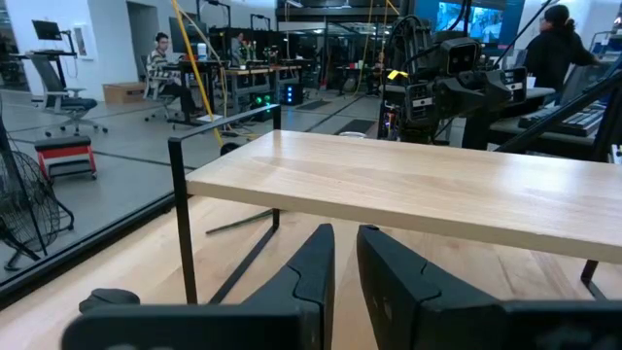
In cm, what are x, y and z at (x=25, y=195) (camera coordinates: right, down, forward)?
(-148.2, 9.0, 160.4)

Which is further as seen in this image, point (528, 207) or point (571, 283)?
point (571, 283)

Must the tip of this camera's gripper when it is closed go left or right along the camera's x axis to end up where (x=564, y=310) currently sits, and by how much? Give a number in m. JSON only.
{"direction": "right", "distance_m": 0.018}

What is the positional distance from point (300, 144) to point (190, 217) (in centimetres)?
24.4

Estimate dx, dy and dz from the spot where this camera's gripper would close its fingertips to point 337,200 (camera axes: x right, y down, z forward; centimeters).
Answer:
(0.7, -0.4, 10.8)

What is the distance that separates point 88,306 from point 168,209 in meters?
0.242

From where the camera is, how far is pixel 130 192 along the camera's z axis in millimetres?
2385

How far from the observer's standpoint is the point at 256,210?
0.516 m

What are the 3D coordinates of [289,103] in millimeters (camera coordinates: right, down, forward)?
(-379, -1161, 4886)

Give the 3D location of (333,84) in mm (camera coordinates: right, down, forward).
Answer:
(315, -1464, 4885)

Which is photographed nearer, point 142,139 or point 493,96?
point 493,96

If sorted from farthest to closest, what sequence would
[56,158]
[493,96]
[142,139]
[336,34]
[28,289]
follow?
[336,34]
[142,139]
[56,158]
[493,96]
[28,289]

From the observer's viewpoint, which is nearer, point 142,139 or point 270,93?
point 142,139

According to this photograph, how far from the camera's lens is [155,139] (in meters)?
3.460

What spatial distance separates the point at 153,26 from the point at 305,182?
488.5 cm

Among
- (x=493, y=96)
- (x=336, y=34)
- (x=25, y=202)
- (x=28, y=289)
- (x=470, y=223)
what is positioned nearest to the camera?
(x=470, y=223)

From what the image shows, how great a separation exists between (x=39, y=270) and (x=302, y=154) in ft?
1.015

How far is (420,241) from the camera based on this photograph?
447 mm

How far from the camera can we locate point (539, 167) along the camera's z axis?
0.301m

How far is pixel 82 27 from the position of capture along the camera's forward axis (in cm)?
393.3

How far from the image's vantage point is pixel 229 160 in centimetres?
28.7

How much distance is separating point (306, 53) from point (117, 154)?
299.3 cm

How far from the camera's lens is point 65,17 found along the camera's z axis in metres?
3.847

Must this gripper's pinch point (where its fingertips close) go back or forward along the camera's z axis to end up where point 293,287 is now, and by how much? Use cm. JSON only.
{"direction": "back", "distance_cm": 4.6}

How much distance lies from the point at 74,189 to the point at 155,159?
0.705 m

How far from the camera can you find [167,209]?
0.504 meters

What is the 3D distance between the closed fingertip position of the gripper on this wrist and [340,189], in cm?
12.7
